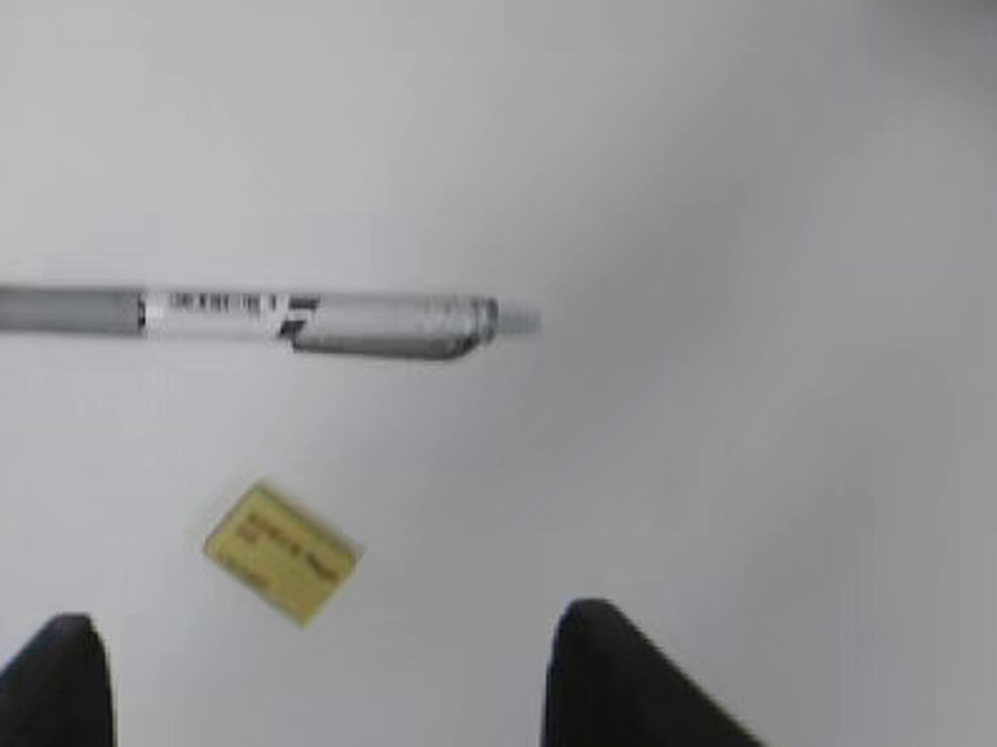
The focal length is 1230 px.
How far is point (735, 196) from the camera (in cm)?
29.3
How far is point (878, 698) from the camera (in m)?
0.331
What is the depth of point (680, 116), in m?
0.287
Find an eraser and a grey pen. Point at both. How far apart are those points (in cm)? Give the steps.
Eraser: at (286, 555), depth ≈ 29.8 cm
Grey pen: at (221, 314), depth ≈ 28.4 cm
Offset across the image ≈ 5.9 cm
Depth offset = 29.8 - 28.4 = 1.4 cm
Total distance = √(offset across the image² + depth offset²) = √(5.9² + 1.4²) = 6.1 cm
